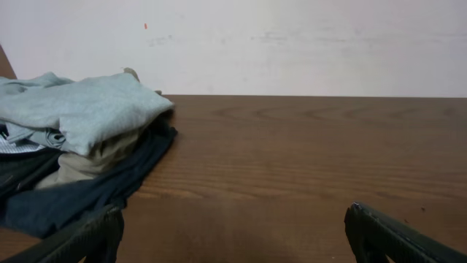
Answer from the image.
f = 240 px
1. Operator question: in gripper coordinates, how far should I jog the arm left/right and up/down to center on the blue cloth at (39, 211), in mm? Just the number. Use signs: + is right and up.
[-209, -115]
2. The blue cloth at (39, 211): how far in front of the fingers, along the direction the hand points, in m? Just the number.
0.117
